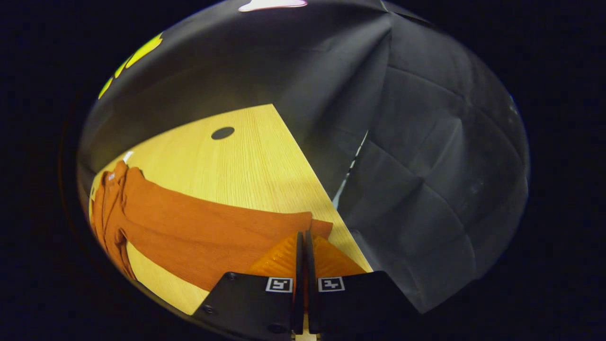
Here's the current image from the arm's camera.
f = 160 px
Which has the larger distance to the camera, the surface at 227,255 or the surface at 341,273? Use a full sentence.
Measured from the camera, the farther of the surface at 227,255 and the surface at 341,273 is the surface at 227,255.
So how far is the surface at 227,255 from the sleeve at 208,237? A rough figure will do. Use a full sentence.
From the surface at 227,255 to the sleeve at 208,237 it is 33 millimetres.
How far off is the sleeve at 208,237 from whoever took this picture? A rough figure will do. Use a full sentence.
The camera is separated from the sleeve at 208,237 by 125 millimetres.
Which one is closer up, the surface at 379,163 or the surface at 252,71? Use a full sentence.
Of the surface at 379,163 and the surface at 252,71, the shallower in depth is the surface at 252,71.
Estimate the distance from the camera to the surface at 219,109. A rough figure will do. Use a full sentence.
The distance from the camera to the surface at 219,109 is 350 millimetres.
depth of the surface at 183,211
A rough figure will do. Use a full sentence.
In this image, the depth of the surface at 183,211 is roughly 144 millimetres.
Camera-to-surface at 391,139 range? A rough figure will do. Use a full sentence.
The estimated depth of the surface at 391,139 from the camera is 416 millimetres.
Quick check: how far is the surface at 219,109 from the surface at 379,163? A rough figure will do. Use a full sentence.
The distance of the surface at 219,109 from the surface at 379,163 is about 548 millimetres.
